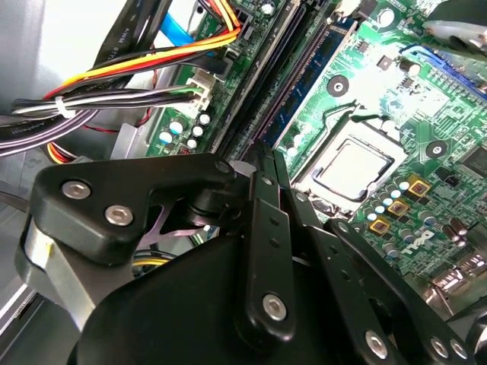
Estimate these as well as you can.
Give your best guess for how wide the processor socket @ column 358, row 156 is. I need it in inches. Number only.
2.2
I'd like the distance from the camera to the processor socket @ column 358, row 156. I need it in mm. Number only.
183
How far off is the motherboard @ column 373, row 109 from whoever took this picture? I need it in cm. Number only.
17.3
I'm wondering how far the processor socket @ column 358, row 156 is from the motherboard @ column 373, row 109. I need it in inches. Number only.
1.1
